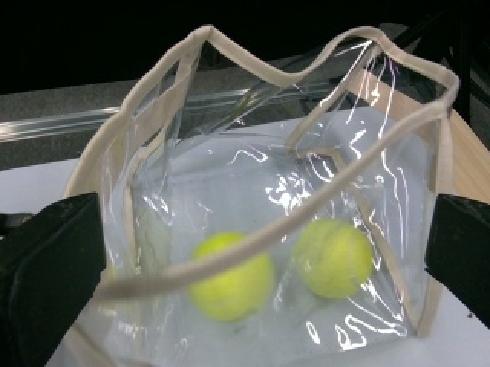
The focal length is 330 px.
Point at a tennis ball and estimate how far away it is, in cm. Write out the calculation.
Position in the image: (331, 253)
Edge pixels: (299, 236), (365, 280)
Span in the image = √((365 − 299)² + (280 − 236)²) = 79 px
Real span ≈ 6.8 cm
Distance from the camera = focal length × real span ÷ span in the image = 330 × 6.8 ÷ 79 = 28.4 cm
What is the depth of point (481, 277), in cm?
7.6
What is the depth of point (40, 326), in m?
0.06
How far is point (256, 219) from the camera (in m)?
0.35
